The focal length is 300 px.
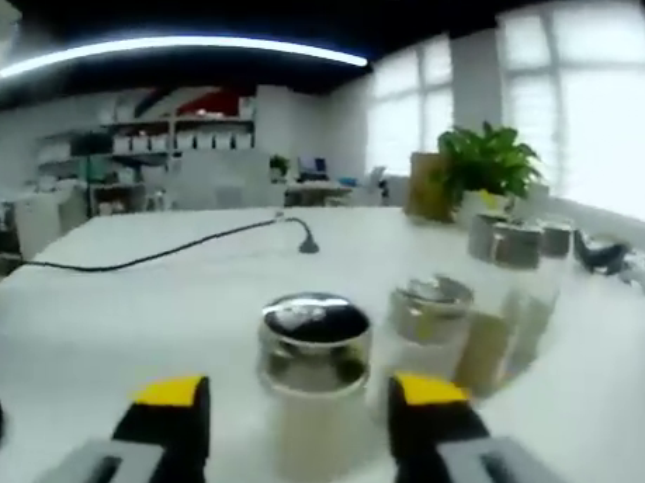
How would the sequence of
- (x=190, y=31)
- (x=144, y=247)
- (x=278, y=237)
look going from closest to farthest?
1. (x=144, y=247)
2. (x=278, y=237)
3. (x=190, y=31)

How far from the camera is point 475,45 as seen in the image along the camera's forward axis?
7.318 feet

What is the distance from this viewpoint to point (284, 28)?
10.174ft

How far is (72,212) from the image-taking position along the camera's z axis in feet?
8.621

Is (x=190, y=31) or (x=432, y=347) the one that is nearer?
(x=432, y=347)

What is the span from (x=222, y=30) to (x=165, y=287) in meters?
3.968

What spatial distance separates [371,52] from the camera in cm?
374.3

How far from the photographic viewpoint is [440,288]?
0.456 feet

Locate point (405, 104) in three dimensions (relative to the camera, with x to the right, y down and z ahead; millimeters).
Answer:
(1115, -1799, 3467)

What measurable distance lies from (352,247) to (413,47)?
12.377 feet

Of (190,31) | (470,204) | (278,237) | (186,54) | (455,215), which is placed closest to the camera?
(278,237)

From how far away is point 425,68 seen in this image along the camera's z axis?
3.009 metres

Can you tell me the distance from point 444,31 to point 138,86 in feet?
15.445

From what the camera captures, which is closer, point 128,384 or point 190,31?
point 128,384

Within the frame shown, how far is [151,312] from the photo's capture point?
0.846 ft

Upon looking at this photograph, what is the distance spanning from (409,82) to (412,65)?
0.797 feet

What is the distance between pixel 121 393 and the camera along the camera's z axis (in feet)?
0.468

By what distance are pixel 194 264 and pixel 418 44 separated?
393.5 cm

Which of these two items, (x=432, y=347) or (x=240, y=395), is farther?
(x=240, y=395)

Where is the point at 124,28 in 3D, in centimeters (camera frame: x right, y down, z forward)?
(-234.1, -265.8, 224.1)

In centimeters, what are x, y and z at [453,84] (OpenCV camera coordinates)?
(145.5, -170.5, 265.2)

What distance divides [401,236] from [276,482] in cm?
65.4

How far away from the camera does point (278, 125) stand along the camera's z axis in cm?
502.9
